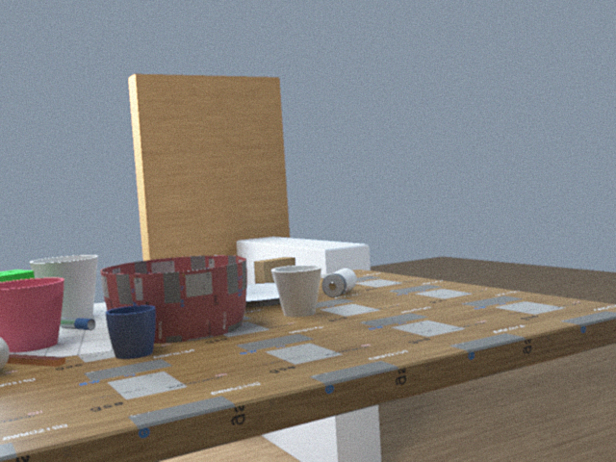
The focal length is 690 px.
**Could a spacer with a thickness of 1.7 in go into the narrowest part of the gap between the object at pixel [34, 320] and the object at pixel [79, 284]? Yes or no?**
yes

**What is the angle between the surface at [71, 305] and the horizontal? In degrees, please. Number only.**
81

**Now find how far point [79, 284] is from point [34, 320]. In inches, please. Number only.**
6.8

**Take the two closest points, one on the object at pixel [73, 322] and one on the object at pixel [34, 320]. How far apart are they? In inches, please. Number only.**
1.8

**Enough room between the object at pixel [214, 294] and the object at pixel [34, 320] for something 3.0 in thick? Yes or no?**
no

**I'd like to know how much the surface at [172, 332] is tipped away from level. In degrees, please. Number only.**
76

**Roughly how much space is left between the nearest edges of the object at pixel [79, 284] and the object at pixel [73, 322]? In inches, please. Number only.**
1.5

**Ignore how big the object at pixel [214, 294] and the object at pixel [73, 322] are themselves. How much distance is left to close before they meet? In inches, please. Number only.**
1.4

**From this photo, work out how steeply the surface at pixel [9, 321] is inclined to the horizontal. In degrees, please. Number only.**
79

